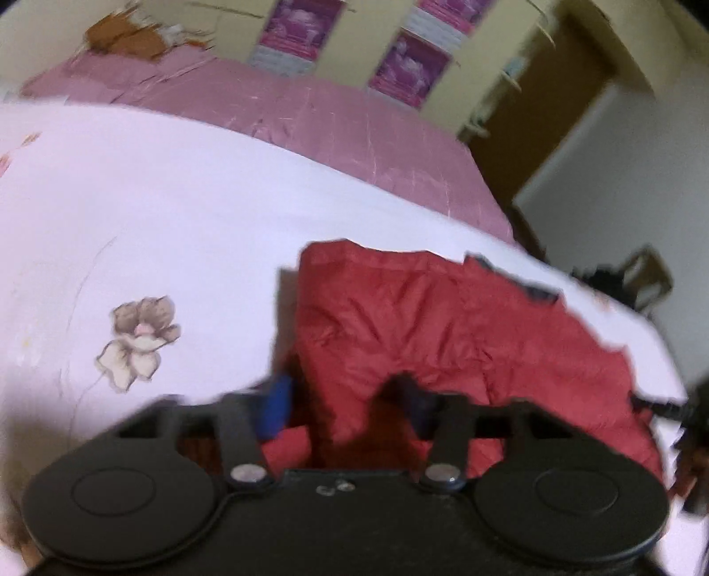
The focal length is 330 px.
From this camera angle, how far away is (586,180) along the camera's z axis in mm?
2079

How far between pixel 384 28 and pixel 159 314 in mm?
2135

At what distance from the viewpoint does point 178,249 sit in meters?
0.18

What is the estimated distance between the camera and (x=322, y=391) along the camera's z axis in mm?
130

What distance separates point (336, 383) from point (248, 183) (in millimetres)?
187

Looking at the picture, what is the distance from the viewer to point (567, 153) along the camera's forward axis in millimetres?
2270

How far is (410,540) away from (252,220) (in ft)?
0.73

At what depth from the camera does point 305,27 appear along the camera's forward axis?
4.806 feet

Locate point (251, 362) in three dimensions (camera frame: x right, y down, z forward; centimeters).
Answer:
(-5.2, 3.2, 16.4)

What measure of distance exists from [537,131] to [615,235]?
3.627 ft

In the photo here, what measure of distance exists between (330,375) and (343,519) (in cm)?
8.7

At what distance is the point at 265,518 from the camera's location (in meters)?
0.05

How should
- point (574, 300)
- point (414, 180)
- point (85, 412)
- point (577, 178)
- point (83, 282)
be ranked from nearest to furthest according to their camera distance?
point (85, 412), point (83, 282), point (574, 300), point (414, 180), point (577, 178)

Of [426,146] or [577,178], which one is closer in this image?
[426,146]

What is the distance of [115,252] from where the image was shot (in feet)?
0.53

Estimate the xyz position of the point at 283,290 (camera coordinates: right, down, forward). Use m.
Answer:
(-0.041, -0.006, 0.201)

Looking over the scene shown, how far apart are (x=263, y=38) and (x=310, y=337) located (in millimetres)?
2182

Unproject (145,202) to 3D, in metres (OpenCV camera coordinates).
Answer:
(-0.143, -0.068, 0.190)

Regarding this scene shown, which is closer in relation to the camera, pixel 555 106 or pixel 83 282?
pixel 83 282

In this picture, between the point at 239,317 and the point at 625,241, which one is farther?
the point at 625,241

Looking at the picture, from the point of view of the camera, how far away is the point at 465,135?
7.549 feet

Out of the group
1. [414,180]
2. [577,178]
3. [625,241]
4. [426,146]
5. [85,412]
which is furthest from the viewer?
[577,178]

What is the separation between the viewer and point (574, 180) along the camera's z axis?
7.192ft
